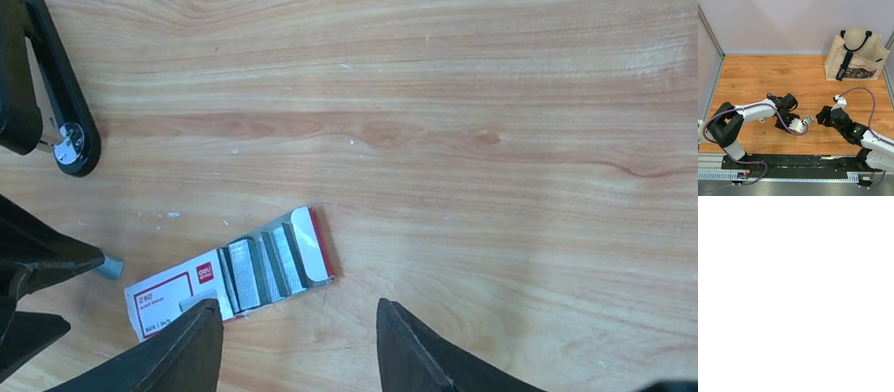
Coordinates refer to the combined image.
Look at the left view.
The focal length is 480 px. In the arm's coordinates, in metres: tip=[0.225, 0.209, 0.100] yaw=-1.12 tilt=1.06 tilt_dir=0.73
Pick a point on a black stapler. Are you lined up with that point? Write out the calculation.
Black stapler: pixel (34, 85)
Going straight down, the gripper lands at: (371, 314)
Gap right in the picture ≈ -0.215 m
Gap up in the picture ≈ 0.151 m
Picture right, in the arm's axes = (cos(yaw), sin(yaw)) = (cos(-1.12), sin(-1.12)) = (0.436, -0.900)
Picture up, in the arm's axes = (-sin(yaw), cos(yaw)) = (0.900, 0.436)
Move = gap right × picture right + gap up × picture up = -0.215 × (0.436, -0.900) + 0.151 × (0.900, 0.436) = (0.042, 0.259) m
Goal = tip + move = (0.225, 0.209) + (0.042, 0.259) = (0.267, 0.468) m
Distance to move = √(0.042² + 0.259²) = 0.262 m
Lined up (within 0.02 m)? 0.262 ≥ 0.02, so no
